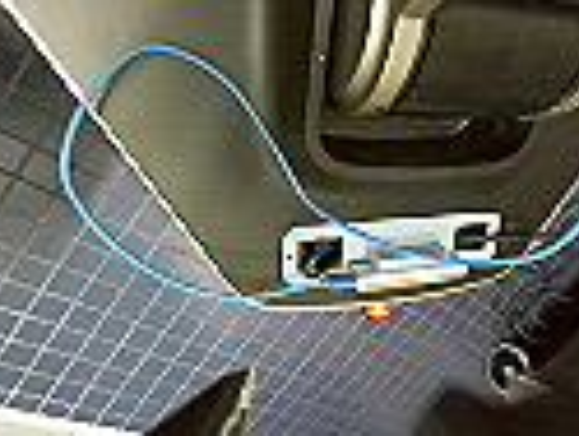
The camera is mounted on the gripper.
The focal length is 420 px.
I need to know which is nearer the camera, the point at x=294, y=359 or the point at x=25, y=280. the point at x=25, y=280
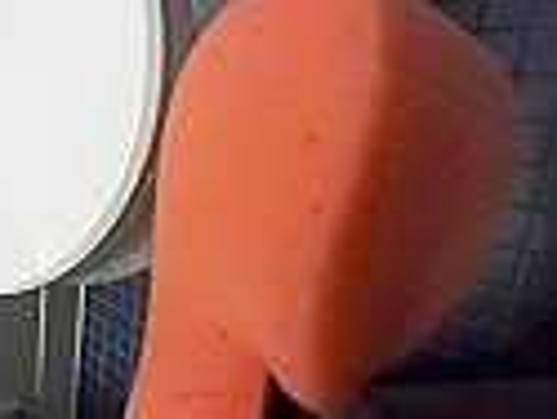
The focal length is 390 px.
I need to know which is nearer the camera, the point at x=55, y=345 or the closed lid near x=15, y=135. the closed lid near x=15, y=135
